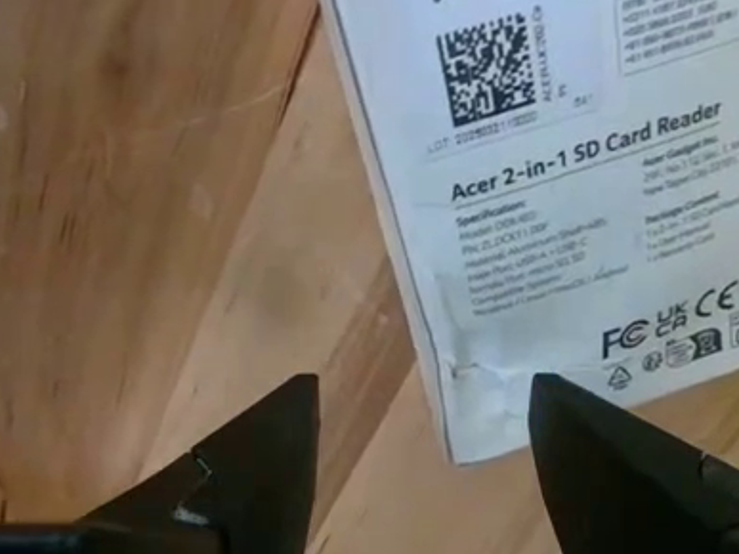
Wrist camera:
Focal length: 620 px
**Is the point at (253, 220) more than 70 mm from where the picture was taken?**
Yes

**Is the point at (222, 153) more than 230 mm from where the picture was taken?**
No

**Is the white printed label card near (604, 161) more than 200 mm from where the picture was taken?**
No

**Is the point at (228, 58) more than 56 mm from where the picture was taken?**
Yes

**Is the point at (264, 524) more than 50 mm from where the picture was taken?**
Yes

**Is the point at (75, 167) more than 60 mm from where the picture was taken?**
Yes

